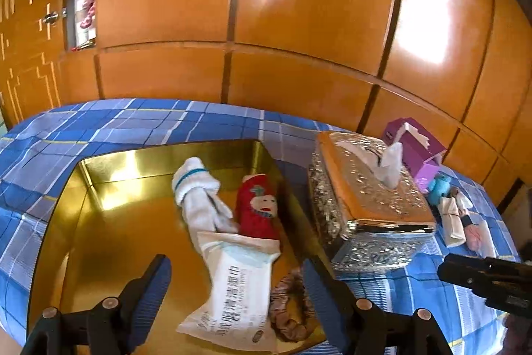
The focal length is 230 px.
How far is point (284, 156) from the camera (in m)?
0.392
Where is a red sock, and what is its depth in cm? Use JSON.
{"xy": [256, 209], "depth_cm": 25.3}
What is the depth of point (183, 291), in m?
0.211
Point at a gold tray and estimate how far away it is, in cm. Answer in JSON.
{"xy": [113, 242], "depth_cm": 24.2}
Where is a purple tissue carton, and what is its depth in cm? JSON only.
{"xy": [418, 150], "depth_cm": 23.9}
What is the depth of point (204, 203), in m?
0.255
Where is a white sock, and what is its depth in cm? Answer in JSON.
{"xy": [198, 194], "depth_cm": 25.9}
